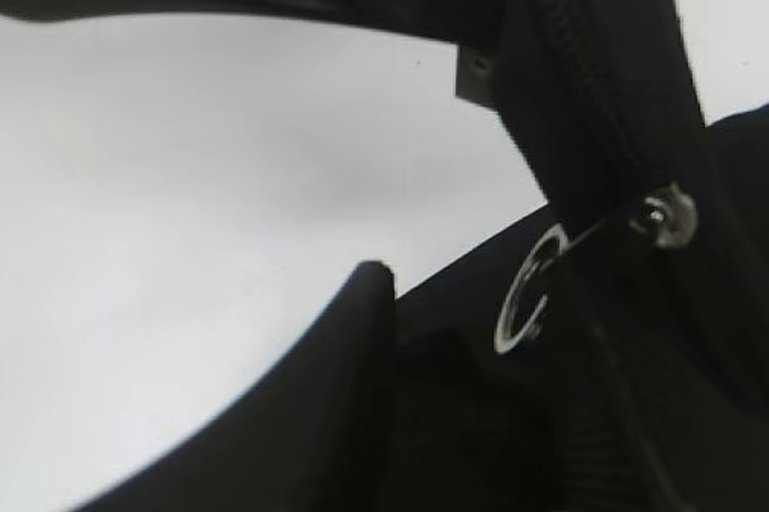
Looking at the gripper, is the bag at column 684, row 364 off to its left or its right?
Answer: right
